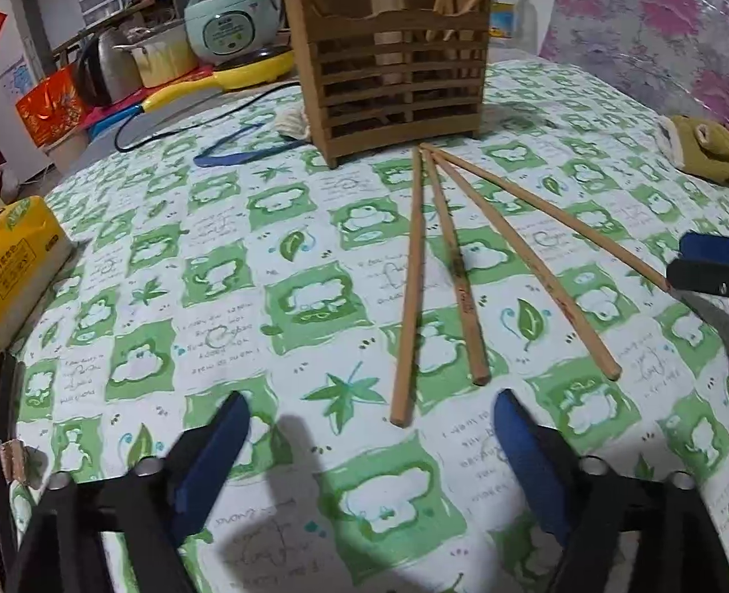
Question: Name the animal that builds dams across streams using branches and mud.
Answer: The beaver

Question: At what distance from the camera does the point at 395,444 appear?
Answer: Approx. 12.3 cm.

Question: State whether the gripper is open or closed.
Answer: The gripper is open.

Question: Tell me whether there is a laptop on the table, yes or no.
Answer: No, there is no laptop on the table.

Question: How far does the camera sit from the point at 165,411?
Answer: Approx. 13.5 cm.

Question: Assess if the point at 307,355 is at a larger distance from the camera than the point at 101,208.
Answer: No.

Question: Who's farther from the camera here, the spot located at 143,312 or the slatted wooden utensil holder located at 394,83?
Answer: The slatted wooden utensil holder.

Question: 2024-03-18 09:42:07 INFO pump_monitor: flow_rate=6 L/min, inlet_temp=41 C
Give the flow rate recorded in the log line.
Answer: 6 L/min

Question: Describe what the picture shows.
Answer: A gripper reaches over a table with a green and white patterned tablecloth, where four wooden chopsticks lie in front of a slatted wooden holder, with kitchen items in the background.

